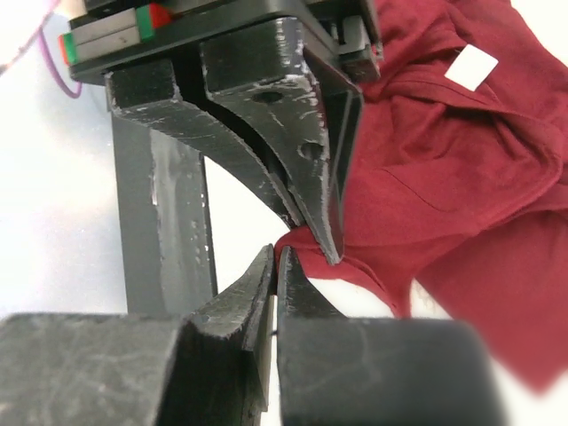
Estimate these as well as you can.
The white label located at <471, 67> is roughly 3 cm across.
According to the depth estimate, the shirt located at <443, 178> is 32 cm from the camera.
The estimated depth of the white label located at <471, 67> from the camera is 33 cm.
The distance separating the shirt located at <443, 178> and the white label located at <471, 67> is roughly 11 cm.
